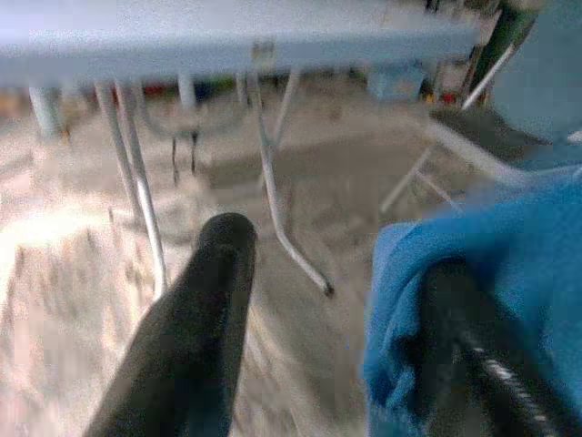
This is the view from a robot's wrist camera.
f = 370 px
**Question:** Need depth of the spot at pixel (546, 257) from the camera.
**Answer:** 78 mm

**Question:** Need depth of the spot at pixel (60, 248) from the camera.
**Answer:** 1092 mm

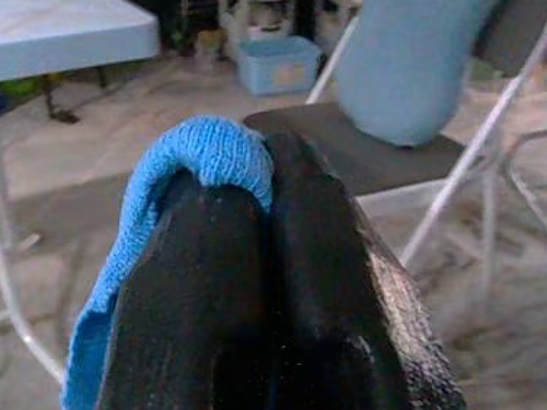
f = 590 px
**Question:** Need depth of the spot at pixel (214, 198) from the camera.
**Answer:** 73 mm

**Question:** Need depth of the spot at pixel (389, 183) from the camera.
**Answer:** 966 mm

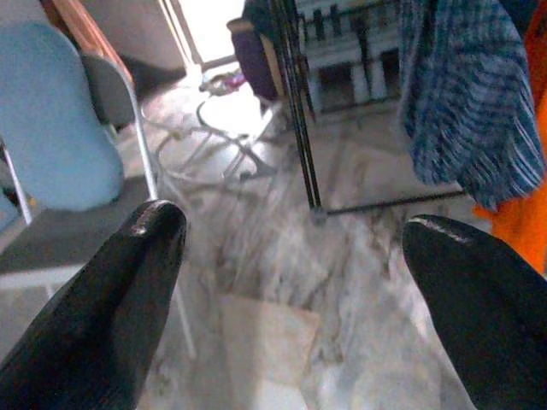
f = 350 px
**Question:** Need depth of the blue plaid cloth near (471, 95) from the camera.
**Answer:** 438 mm

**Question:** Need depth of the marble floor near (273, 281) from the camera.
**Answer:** 1073 mm

